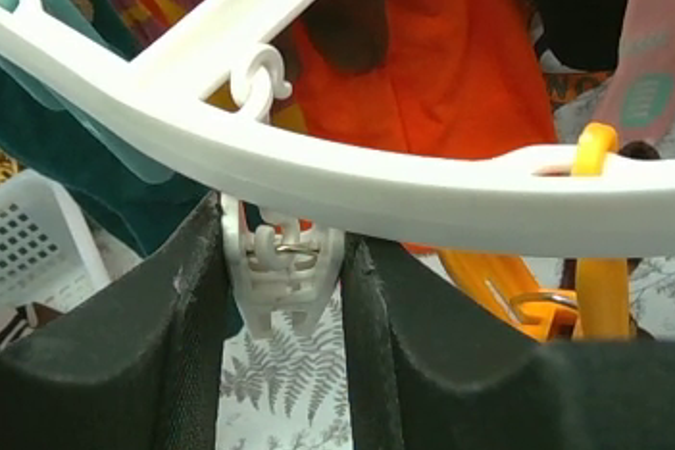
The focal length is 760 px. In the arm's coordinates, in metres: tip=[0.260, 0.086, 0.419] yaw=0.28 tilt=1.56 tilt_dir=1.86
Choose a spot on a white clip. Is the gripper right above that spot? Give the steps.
White clip: pixel (285, 258)
Going straight down, the gripper lands at: (285, 210)
Gap right in the picture ≈ 0.006 m
Gap up in the picture ≈ -0.019 m
Picture right, in the arm's axes = (cos(yaw), sin(yaw)) = (cos(0.28), sin(0.28)) = (0.961, 0.276)
Picture up, in the arm's axes = (-sin(yaw), cos(yaw)) = (-0.276, 0.961)
Move = gap right × picture right + gap up × picture up = 0.006 × (0.961, 0.276) + (-0.019) × (-0.276, 0.961) = (0.011, -0.017) m
Target = tip + move = (0.260, 0.086) + (0.011, -0.017) = (0.271, 0.069) m
Length of the move = √(0.011² + (-0.017)²) = 0.02025 m
Lined up (within 0.02 m)? 0.02025 ≥ 0.02, so no
